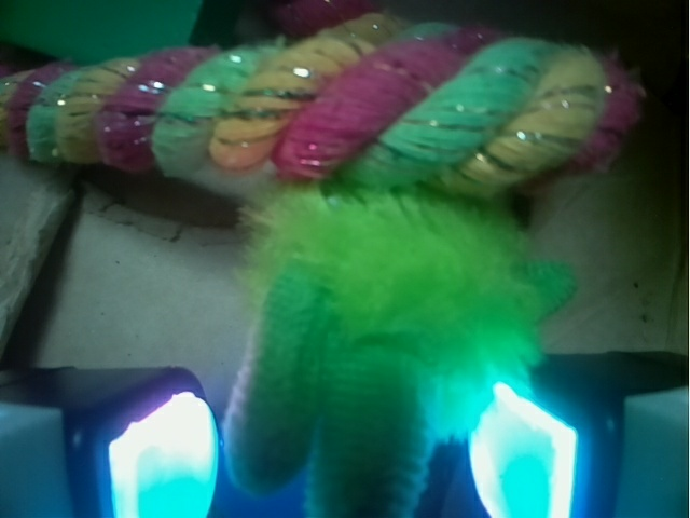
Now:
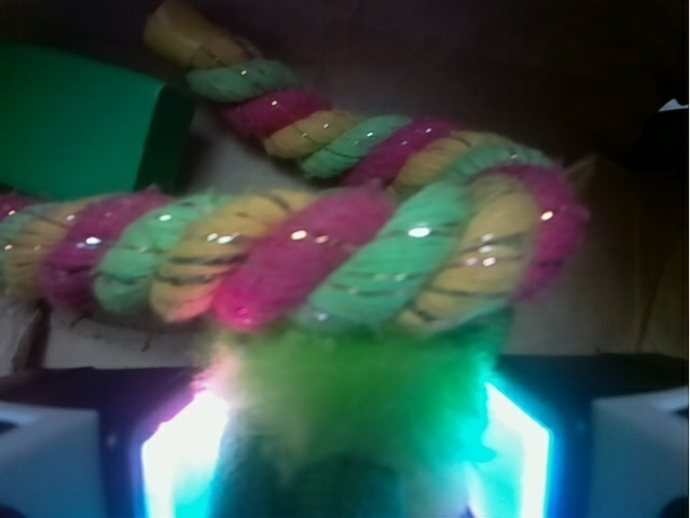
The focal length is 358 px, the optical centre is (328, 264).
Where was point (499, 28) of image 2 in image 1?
out of view
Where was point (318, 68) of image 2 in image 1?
out of view
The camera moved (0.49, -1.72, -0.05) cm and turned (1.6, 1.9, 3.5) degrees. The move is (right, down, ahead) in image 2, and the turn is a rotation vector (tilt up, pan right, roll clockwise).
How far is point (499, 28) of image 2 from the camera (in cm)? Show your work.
Same point in image 1: out of view, so can't triangulate
Depth by eye ≈ 8.0 cm
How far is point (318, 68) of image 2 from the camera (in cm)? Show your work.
Same point in image 1: out of view, so can't triangulate
Depth by eye ≈ 8.6 cm
